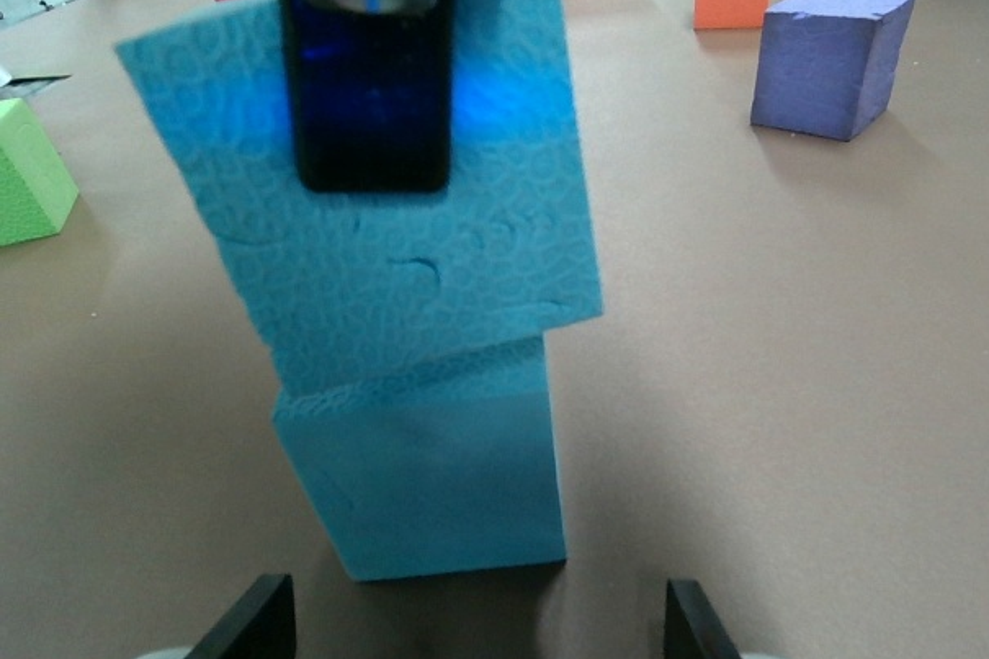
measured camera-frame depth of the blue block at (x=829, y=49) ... 33.1 cm.
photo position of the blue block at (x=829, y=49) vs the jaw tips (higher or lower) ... Higher.
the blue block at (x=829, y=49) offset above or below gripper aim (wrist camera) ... Up: 20.4 cm.
